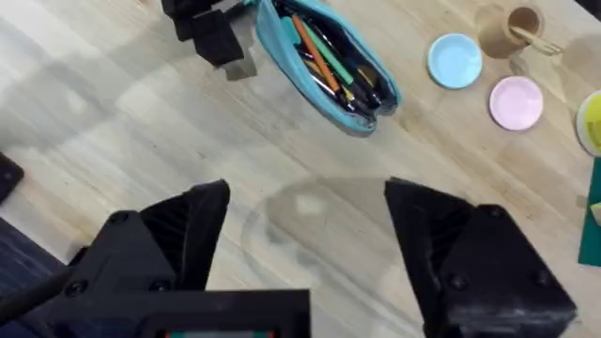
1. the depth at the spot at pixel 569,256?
Roughly 51.4 centimeters from the viewpoint.
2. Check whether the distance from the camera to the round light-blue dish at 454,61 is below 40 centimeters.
no
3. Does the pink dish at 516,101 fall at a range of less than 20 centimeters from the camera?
no
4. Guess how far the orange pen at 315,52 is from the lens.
I'd say 45.7 centimeters.
